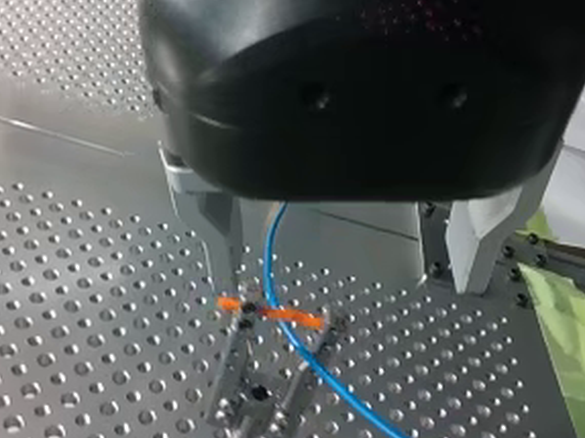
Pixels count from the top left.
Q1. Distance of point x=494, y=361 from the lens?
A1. About 42.5cm.

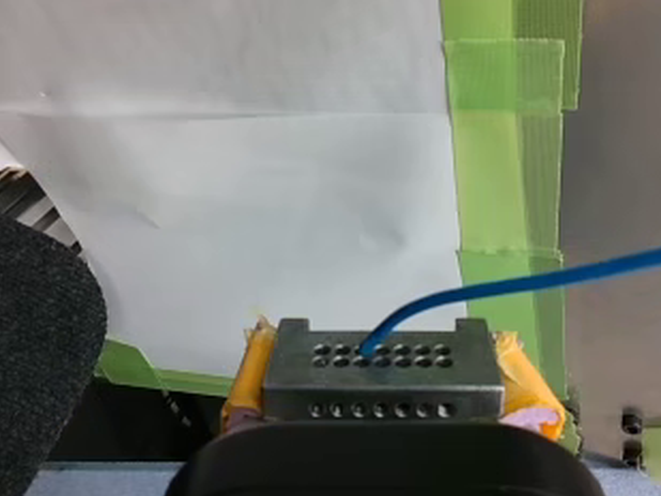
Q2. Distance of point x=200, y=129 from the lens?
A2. About 30.0cm.

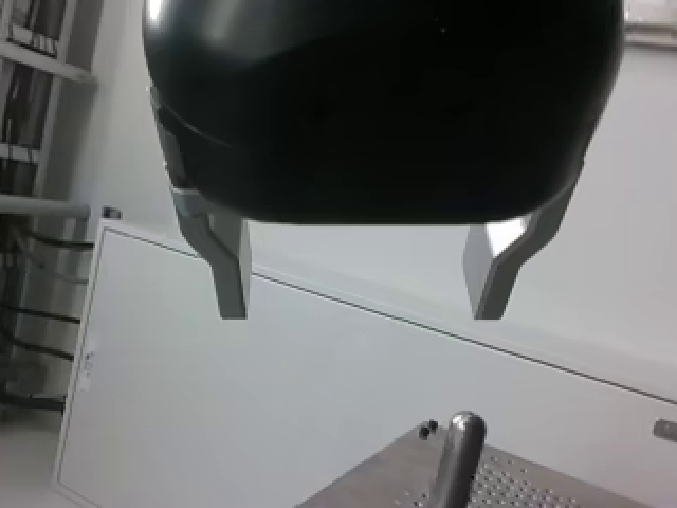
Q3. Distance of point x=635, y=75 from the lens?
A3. About 128.0cm.

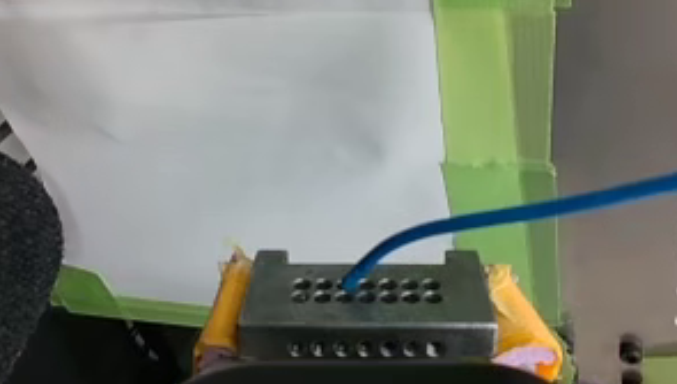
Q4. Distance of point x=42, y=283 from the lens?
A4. About 38.4cm.

